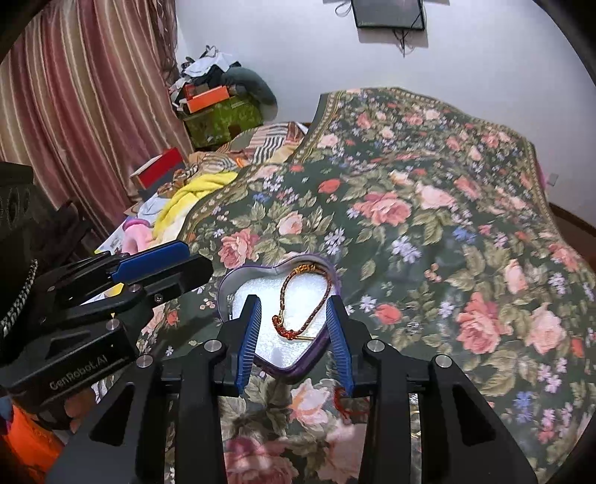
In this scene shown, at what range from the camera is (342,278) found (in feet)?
0.69

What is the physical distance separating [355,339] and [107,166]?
70.52 inches

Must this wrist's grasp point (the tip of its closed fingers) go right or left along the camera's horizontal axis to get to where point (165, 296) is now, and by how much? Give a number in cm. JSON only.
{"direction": "left", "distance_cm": 6.5}

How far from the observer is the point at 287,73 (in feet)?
4.20

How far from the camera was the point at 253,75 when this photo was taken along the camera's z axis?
1.25 m

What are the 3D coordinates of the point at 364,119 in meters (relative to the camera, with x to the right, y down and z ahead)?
(0.203, -0.349, 0.542)

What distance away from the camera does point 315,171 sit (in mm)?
322

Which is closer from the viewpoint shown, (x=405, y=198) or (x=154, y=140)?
(x=405, y=198)

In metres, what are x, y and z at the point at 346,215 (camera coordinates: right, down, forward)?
(0.059, -0.033, 0.238)

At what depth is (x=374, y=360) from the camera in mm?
70

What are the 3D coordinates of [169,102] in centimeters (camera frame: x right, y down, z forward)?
(-93.1, -110.6, 133.2)

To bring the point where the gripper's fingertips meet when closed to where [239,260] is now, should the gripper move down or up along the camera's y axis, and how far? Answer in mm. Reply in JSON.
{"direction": "up", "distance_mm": 21}

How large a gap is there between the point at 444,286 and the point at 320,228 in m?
0.14

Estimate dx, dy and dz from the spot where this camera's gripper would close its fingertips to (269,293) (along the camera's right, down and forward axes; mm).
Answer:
(-19, 3, 59)

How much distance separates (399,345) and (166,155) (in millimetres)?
1247

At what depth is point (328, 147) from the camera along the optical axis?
50.3 cm

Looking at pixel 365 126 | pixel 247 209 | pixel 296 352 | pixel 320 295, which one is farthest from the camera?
pixel 365 126

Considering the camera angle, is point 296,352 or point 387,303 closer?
point 296,352

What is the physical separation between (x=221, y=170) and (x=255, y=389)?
0.78m

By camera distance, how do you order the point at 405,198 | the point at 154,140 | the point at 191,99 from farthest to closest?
the point at 154,140, the point at 191,99, the point at 405,198

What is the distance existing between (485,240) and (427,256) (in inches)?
2.83

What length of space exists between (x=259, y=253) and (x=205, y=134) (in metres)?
1.58

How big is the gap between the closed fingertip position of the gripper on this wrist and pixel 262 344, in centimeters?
4.8

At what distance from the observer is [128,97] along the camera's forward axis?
3.626 feet

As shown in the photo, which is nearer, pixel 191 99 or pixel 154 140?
pixel 191 99

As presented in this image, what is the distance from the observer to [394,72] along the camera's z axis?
0.97 metres

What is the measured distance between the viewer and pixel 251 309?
0.10m
